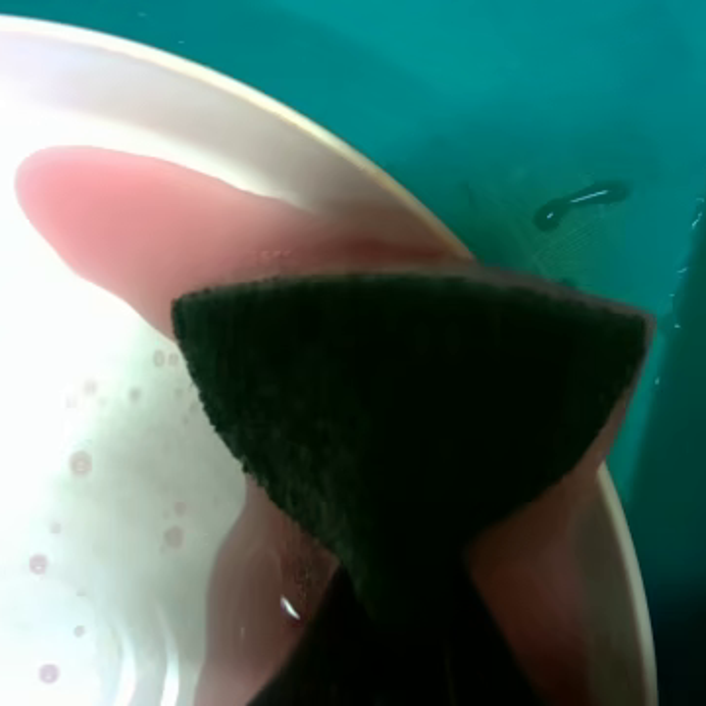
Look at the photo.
Horizontal alignment with the plate at (10,499) requires moving which way, left or right?
(A) left
(B) right
A
How far forward of the tool tip is the plate at (10,499), along the tool axis?
7 mm.
